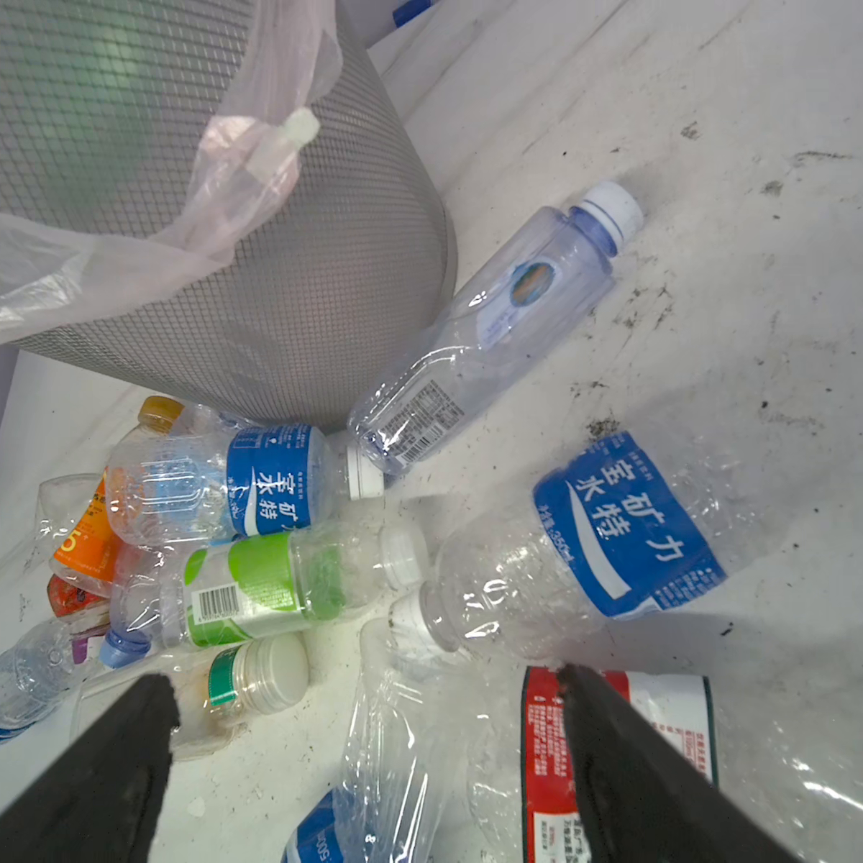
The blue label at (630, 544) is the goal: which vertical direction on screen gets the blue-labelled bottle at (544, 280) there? Down
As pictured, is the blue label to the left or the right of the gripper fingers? Right
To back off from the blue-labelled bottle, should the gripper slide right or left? Left
